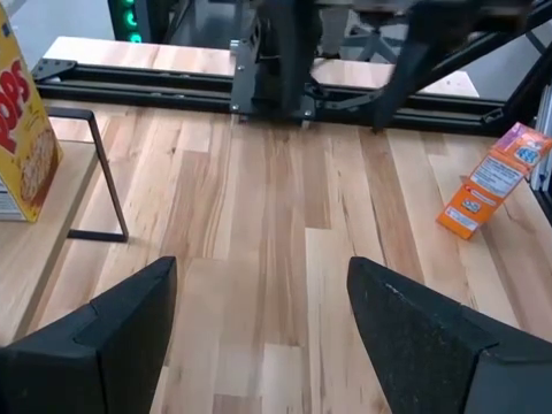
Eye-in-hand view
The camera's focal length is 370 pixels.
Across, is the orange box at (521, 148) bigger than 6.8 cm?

no

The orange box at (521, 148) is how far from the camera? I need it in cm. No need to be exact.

37 cm

